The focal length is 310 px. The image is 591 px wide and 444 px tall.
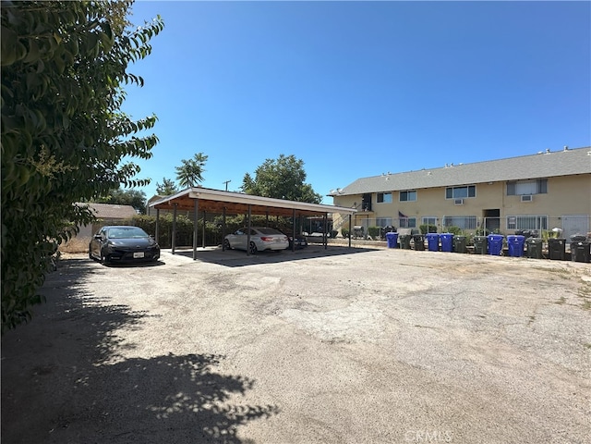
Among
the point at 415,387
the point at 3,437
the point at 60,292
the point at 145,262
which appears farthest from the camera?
the point at 145,262

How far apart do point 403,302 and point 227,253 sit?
10525mm

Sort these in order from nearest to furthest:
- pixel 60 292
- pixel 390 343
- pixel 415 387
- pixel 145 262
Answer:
pixel 415 387
pixel 390 343
pixel 60 292
pixel 145 262

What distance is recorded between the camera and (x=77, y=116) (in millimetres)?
2398

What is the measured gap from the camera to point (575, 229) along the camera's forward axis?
21.6 meters

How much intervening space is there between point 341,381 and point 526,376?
2056mm

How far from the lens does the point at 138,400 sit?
280 centimetres

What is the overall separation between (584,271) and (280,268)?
1146cm

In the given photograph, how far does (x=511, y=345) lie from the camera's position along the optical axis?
167 inches

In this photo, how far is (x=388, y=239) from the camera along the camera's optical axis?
22828 millimetres

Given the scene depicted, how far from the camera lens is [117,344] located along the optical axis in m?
4.04

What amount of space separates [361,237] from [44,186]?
30.4 meters

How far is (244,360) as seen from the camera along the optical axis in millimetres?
3643

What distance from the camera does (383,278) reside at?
927 cm

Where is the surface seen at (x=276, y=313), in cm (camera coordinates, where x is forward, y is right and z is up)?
(552, -33, -161)

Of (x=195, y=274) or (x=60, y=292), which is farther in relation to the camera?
(x=195, y=274)

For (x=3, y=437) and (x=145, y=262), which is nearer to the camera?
(x=3, y=437)

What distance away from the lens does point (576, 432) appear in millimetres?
2480

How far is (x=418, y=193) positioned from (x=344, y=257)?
19369 mm

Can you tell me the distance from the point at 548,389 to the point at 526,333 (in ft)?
6.17

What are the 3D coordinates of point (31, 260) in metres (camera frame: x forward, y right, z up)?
(2.40, -2.02, -0.29)

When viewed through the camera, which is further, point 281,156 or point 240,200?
point 281,156

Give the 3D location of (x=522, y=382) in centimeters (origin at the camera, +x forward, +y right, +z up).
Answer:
(326, 236, -167)
